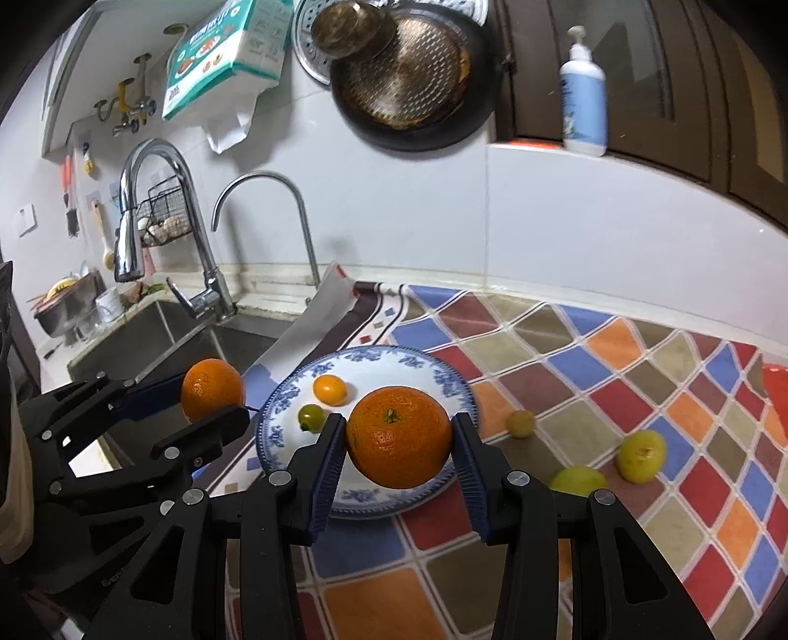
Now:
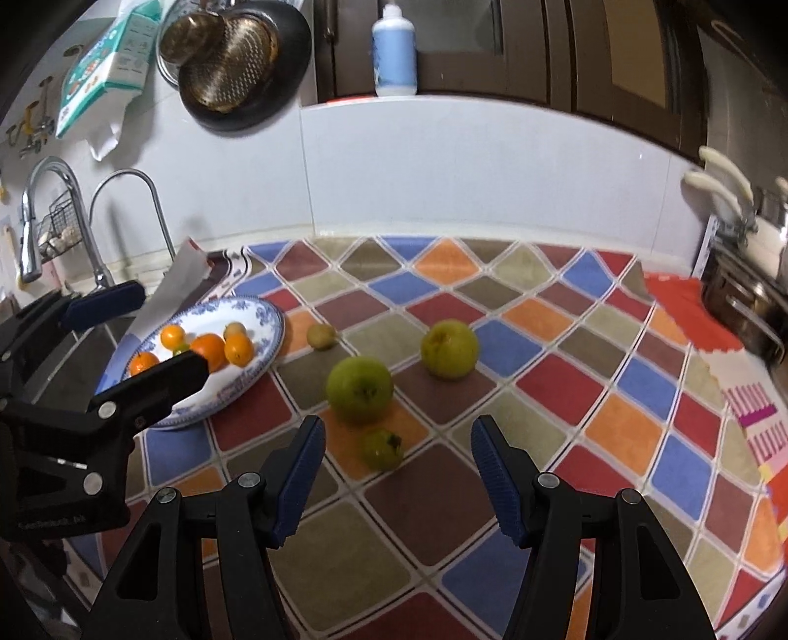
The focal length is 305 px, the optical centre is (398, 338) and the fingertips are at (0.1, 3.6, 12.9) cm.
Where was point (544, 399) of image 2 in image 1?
[695, 502]
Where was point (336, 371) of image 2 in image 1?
[570, 483]
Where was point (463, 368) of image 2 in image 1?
[650, 475]
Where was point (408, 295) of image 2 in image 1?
[586, 377]
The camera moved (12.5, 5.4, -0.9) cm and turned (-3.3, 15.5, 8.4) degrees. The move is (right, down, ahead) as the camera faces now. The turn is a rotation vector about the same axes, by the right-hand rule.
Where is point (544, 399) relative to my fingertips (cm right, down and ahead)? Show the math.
Same point in image 1: (695, 502)
Lens distortion: too large to triangulate
Depth ≈ 23.3 cm
Right of the camera ≈ 12.4 cm
Down from the camera ≈ 5.2 cm
From the fingertips = (right, down, depth) - fingertips = (12.4, 5.2, 23.3) - (0.1, 3.6, 12.9) = (12.3, 1.6, 10.4) cm
If I closed now, would that point be between the fingertips? no
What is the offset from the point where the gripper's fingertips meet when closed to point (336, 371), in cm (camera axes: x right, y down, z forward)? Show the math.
Same point in image 1: (570, 483)
Lens distortion: too large to triangulate
Depth ≈ 21.4 cm
Right of the camera = (x - centre x) · depth / focal length = (336 - 398) · 21.4 / 305 = -4.4 cm
Down from the camera = (y - centre y) · depth / focal length = (371 - 338) · 21.4 / 305 = 2.3 cm
From the fingertips = (right, down, depth) - fingertips = (-4.4, 2.3, 21.4) - (0.1, 3.6, 12.9) = (-4.5, -1.3, 8.5) cm
If I closed now, would that point be between the fingertips? no
